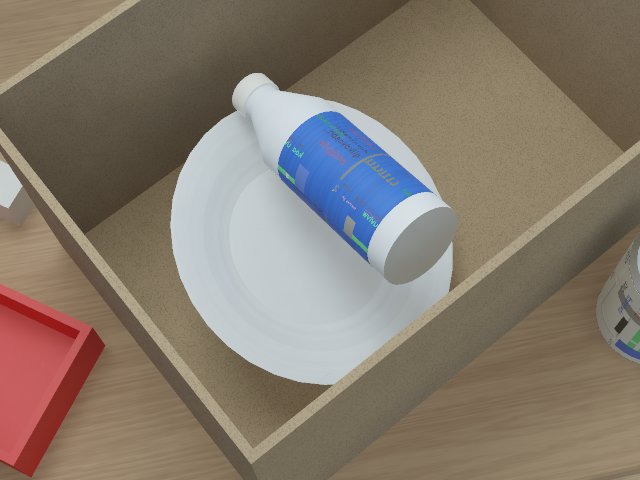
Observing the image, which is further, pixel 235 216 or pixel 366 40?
pixel 366 40

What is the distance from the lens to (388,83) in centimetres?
88.0

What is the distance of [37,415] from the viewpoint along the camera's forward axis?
2.448ft

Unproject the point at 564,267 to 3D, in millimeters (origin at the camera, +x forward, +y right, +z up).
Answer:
(752, 164, -18)

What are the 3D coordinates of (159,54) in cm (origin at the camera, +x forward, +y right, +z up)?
(71.6, -10.2, 11.8)

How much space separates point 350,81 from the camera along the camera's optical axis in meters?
0.881

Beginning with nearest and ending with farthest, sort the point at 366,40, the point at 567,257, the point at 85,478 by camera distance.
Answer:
the point at 567,257 < the point at 85,478 < the point at 366,40

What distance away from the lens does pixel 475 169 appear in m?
0.851

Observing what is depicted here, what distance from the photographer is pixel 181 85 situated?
0.765 meters

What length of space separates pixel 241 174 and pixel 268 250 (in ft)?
0.181

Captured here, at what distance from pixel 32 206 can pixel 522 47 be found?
1.305ft

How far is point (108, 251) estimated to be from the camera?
32.80 inches

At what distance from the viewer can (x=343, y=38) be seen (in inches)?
34.55

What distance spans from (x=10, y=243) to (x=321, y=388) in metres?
0.258

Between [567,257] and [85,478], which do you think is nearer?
[567,257]

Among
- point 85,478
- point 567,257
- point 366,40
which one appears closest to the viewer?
point 567,257

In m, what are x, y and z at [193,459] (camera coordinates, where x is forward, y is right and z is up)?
(0.779, -0.088, -0.152)

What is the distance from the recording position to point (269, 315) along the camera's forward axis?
744 mm

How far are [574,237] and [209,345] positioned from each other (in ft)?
0.899

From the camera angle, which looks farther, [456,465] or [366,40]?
[366,40]

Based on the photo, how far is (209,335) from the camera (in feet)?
2.651

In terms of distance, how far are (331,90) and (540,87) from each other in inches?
6.41

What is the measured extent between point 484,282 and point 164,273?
0.302 metres
